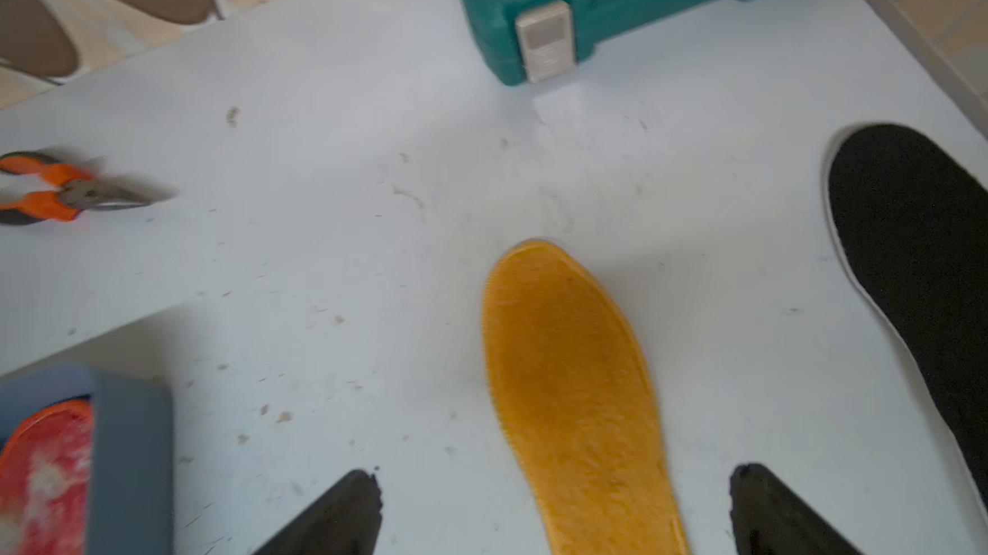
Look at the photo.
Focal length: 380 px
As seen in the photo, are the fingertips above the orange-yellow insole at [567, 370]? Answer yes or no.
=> no
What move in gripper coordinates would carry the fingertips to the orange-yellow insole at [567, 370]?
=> right by 0.9 centimeters, then down by 4.2 centimeters, then forward by 9.6 centimeters
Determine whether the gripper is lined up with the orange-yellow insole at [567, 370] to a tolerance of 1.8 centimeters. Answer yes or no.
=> no
